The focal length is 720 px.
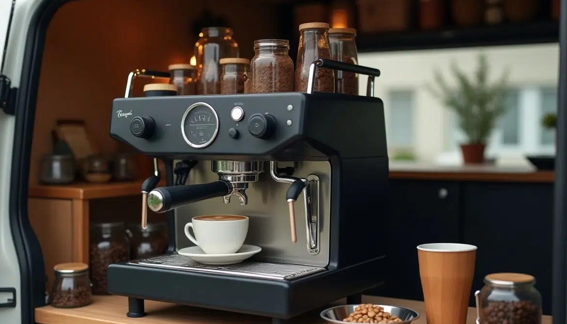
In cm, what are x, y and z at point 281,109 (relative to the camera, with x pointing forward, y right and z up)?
(130, 0, 9)

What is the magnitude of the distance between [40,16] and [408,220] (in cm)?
219

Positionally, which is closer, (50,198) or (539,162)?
(50,198)

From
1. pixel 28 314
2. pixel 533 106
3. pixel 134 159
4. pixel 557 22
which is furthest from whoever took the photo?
pixel 533 106

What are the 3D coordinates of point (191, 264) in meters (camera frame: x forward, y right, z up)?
(1.50, -0.19, -0.21)

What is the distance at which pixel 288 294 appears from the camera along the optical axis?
50.7 inches

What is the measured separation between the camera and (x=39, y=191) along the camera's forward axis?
188 centimetres

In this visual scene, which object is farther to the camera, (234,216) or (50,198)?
(50,198)

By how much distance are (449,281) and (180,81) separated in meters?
0.78

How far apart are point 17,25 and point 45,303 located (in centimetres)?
66

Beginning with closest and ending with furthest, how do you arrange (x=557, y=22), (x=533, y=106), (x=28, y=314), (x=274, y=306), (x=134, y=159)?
(x=274, y=306)
(x=28, y=314)
(x=134, y=159)
(x=557, y=22)
(x=533, y=106)

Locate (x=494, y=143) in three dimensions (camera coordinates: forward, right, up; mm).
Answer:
(10040, 2943, 259)

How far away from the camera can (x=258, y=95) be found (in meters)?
1.33

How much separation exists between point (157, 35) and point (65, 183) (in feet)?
2.32

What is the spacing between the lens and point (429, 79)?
1040 cm

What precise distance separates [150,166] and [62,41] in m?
0.53

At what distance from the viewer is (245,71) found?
1554 mm

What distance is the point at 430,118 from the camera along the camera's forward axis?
1033 cm

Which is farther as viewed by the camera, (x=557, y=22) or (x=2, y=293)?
(x=557, y=22)

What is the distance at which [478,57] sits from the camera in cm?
543

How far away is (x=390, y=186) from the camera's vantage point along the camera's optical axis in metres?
3.49

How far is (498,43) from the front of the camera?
3224 millimetres

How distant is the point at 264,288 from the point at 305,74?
0.43m
